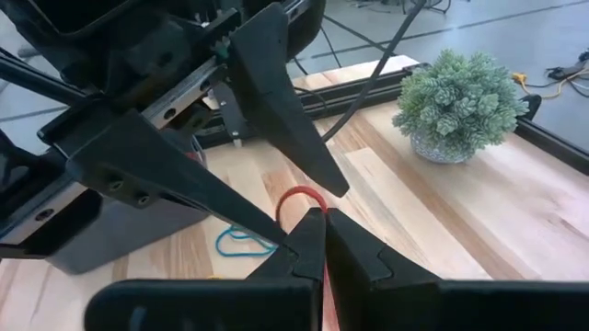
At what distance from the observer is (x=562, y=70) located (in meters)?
2.434

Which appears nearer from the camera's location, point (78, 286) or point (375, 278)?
point (375, 278)

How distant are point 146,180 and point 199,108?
55mm

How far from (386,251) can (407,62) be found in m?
0.698

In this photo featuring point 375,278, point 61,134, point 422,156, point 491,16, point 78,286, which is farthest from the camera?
point 491,16

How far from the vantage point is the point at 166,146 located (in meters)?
0.108

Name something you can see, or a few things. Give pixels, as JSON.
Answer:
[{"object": "red rubber band", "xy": [299, 199]}]

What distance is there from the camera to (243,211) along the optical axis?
4.48 inches

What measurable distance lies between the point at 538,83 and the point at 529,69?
0.254m

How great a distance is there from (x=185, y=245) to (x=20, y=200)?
0.831ft

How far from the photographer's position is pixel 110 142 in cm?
10.0

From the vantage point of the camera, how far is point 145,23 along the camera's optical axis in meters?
0.112

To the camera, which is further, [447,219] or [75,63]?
[447,219]

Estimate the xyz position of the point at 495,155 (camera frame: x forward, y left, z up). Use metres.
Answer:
(0.437, -0.294, 0.016)

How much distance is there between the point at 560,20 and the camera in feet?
10.670

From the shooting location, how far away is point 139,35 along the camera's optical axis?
11.1 cm

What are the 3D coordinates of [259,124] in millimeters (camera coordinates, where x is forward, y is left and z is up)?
(146, 17, 20)

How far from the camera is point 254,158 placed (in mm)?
464
